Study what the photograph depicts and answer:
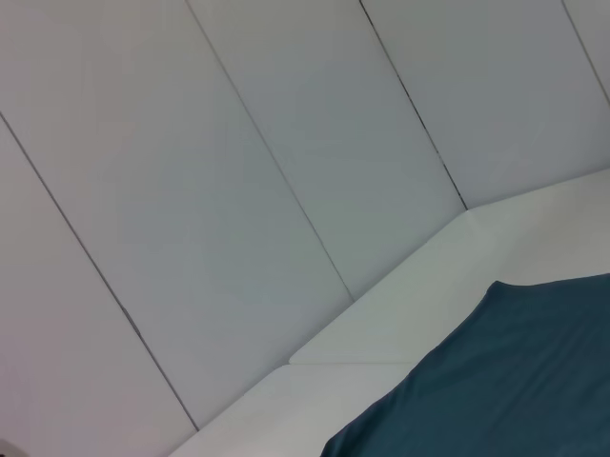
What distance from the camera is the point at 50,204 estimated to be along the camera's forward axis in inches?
34.18

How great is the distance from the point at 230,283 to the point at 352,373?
289 millimetres

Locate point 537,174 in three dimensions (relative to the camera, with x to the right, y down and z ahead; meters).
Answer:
(0.440, -0.111, 1.128)

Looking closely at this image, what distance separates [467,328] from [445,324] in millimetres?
62

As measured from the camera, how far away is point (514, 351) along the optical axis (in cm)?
61.1

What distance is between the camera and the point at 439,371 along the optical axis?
2.155 ft

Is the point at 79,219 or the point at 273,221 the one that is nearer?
the point at 79,219

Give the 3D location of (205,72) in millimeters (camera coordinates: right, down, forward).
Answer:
(-185, -282, 1026)

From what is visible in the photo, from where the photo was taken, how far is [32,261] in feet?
2.763

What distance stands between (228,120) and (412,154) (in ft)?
1.370

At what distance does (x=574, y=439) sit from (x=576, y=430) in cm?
1.0

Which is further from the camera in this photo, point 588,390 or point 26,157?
point 26,157

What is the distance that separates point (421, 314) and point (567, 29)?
1.769ft

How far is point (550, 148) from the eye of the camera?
1.084 metres

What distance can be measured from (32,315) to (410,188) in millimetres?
748

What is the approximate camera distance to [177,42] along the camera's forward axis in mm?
1010

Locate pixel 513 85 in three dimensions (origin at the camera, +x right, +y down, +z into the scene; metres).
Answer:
(0.375, -0.272, 1.078)

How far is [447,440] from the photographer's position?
52.7cm

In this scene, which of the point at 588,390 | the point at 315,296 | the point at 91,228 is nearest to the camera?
the point at 588,390

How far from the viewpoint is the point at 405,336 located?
81.8cm

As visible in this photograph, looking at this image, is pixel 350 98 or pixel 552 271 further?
pixel 350 98

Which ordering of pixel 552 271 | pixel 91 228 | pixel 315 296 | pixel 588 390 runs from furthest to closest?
pixel 315 296 > pixel 91 228 > pixel 552 271 > pixel 588 390

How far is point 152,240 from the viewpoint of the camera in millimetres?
930
